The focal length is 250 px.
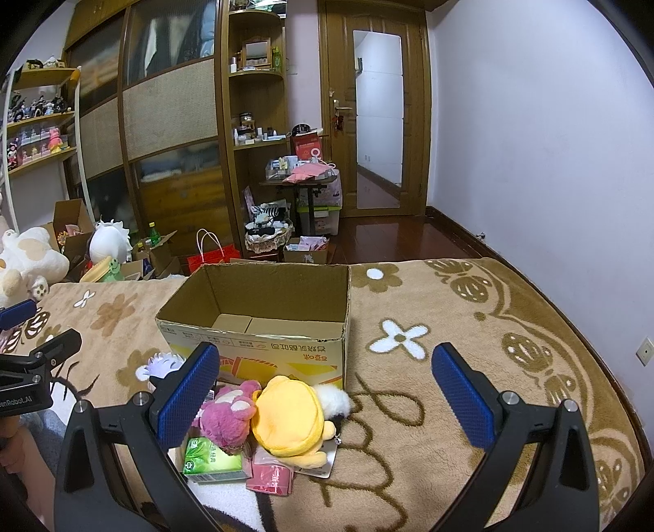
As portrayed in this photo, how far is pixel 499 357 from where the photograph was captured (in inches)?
11.72

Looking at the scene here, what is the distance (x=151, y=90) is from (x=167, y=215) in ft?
2.719

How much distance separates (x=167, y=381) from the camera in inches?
2.74

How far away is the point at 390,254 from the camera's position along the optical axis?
5.221 ft

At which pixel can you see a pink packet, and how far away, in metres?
(270,476), 0.187 metres

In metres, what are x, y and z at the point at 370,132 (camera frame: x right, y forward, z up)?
(0.363, 1.800, 1.120)

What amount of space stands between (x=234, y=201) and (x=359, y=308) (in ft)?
3.804

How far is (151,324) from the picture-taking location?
410 mm

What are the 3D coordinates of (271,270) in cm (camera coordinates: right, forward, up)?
(-8.1, 36.8, 0.2)

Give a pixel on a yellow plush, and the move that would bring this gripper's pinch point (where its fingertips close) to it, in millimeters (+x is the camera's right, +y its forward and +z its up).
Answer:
[292,419], offset (-32, 75, -100)

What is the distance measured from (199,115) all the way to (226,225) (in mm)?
699

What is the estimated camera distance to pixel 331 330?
39.0cm

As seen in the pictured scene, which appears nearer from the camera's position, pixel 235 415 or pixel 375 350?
pixel 235 415

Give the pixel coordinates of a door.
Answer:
(377, 118)

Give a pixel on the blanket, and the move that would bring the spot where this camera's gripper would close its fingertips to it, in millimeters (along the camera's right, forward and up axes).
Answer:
(429,429), offset (120, 106, -148)

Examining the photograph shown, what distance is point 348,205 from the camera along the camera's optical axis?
2.040 metres

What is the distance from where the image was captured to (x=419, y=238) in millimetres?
1779

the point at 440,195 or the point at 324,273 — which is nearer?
the point at 324,273

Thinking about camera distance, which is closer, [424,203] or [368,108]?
[368,108]

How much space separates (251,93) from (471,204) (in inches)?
64.49

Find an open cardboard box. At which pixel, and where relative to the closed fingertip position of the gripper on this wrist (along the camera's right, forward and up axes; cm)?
(261, 347), offset (-6.9, 12.2, -4.3)

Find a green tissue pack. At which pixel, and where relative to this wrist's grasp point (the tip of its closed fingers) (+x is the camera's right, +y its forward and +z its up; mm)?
[212, 460], offset (-119, 58, -160)

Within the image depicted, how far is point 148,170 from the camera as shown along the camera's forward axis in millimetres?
1219
